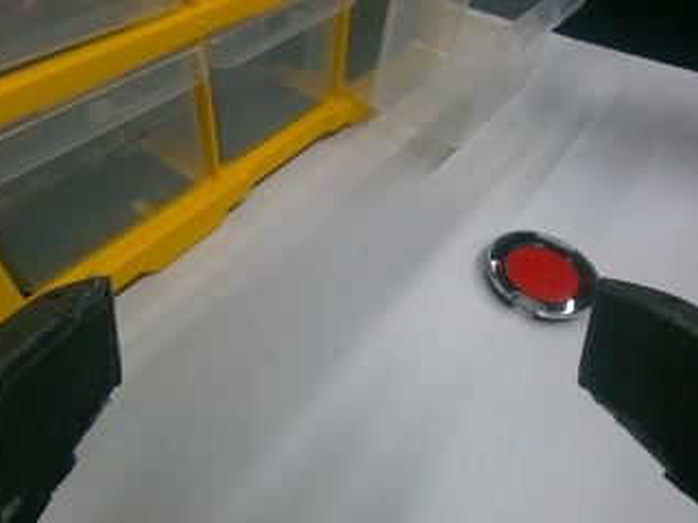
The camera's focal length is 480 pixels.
Say how far the organizer at 118,162 is from pixel 552,369. In cm, please.
Answer:
23.6
how far away is the organizer at 118,162 from the camera in this shot
In cm, please.
Answer:
21.6
Which has the larger distance to the camera, pixel 616,343 or pixel 476,297?
Answer:
pixel 476,297
pixel 552,369 or pixel 435,184 nearer to camera
Answer:
pixel 552,369
What's the range from the camera to pixel 450,306? In cm, please.
Answer:
26.4
